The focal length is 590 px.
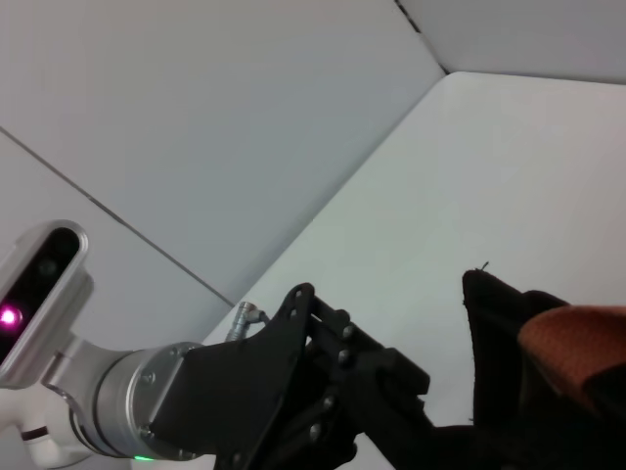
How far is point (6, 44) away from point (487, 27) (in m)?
0.475

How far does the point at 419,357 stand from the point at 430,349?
12 millimetres

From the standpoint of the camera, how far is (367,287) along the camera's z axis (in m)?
0.590

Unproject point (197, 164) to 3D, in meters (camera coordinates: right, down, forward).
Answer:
(-0.137, -0.081, 0.663)

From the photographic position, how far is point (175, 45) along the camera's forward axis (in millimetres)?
616

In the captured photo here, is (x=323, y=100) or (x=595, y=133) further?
(x=323, y=100)

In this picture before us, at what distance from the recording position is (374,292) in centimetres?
57.8

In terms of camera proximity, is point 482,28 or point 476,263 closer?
point 476,263

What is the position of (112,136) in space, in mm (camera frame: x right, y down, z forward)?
(-213, -103, 615)

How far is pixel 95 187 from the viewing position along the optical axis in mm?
622

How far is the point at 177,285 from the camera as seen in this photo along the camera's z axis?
69.4 centimetres

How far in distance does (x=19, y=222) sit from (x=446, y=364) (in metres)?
0.437

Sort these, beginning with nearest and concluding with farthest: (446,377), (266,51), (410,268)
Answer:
1. (446,377)
2. (410,268)
3. (266,51)

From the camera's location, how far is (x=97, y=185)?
2.043 feet

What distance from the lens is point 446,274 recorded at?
20.81 inches

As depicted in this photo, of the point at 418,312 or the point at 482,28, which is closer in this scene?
the point at 418,312

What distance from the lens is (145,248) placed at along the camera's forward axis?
0.664m

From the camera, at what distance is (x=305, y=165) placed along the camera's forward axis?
726 millimetres

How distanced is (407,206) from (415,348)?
0.608 ft

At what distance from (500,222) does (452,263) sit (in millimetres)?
55

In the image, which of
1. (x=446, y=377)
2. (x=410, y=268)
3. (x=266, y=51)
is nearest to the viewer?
(x=446, y=377)

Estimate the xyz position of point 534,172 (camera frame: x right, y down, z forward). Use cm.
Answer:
(19.5, -5.7, 54.1)

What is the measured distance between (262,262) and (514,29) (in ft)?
1.265
